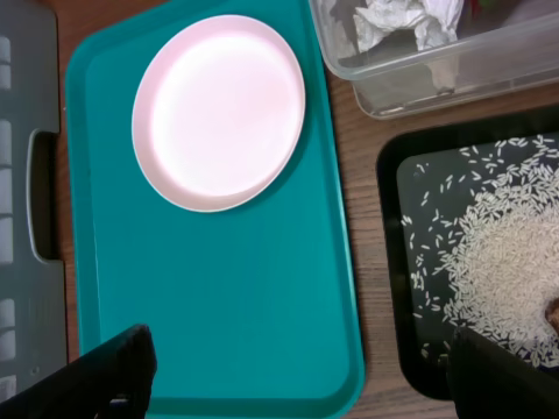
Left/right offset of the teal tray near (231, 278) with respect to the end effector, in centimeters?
left by 6.6

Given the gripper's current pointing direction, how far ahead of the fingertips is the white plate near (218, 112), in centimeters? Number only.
30.1

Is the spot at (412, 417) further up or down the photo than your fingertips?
Down.

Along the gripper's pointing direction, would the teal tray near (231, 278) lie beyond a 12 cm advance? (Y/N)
Y.

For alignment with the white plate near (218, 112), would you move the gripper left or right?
left

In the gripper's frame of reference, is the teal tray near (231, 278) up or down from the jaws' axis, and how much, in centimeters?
down by 13.8

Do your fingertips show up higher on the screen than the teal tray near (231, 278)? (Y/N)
N.

